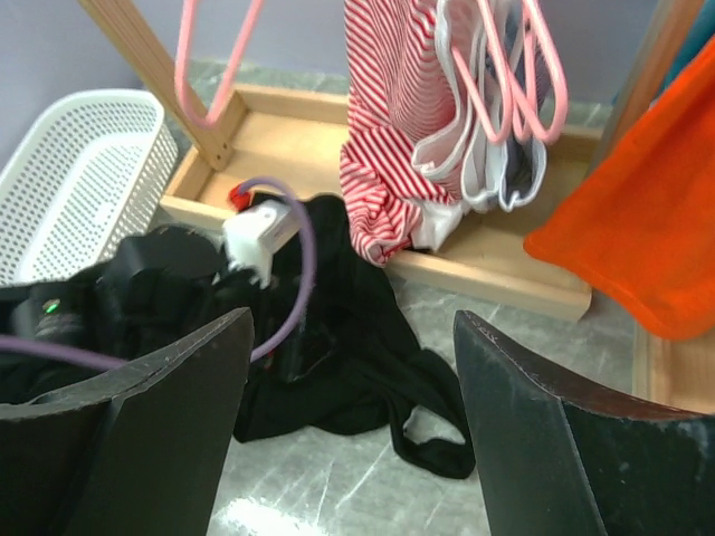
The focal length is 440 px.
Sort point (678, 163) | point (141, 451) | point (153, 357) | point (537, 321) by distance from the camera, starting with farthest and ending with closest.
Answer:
point (537, 321) > point (678, 163) > point (153, 357) > point (141, 451)

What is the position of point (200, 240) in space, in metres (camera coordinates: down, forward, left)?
(-0.019, 0.336, 0.127)

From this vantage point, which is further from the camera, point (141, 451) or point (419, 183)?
point (419, 183)

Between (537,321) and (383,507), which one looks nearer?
(383,507)

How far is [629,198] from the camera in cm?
28.4

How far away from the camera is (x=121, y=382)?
0.277 feet

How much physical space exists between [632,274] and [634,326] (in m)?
0.181

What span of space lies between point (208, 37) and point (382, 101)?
1.586 ft

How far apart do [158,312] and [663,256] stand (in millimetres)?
362

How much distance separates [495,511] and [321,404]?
0.393m

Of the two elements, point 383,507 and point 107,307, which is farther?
point 383,507

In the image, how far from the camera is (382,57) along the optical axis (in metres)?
0.445

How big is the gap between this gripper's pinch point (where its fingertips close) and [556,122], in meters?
0.107

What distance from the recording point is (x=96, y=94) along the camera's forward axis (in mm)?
699

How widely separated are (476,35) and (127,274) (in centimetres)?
25.8

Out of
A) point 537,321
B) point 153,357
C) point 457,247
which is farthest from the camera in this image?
point 457,247

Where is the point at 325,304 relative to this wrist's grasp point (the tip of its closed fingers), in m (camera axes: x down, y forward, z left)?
(0.026, 0.358, 0.041)

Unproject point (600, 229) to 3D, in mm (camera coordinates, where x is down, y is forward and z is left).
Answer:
(-27, 319, -172)

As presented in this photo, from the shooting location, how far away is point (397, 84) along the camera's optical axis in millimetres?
379

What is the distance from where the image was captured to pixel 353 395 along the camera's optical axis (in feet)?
1.550

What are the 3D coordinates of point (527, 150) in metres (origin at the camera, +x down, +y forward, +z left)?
(-0.080, 0.304, -0.112)

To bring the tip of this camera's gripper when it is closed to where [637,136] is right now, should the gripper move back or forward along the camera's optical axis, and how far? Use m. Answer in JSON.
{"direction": "forward", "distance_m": 0.096}

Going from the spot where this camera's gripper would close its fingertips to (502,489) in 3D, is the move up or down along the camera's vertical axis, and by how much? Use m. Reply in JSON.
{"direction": "down", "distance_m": 0.031}

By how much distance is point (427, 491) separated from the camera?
1.476ft

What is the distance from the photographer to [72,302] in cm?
32.5

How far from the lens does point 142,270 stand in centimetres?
29.4

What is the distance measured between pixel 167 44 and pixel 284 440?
0.771m
